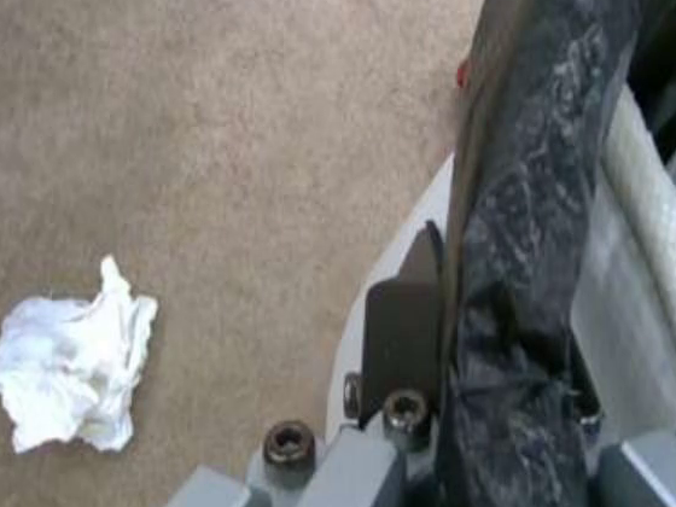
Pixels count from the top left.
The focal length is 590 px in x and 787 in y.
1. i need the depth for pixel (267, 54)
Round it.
21 inches
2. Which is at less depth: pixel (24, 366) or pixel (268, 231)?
pixel (24, 366)
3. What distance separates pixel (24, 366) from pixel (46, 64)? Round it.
8 inches
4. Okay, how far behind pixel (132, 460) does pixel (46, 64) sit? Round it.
3 inches
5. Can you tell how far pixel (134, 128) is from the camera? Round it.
19 inches
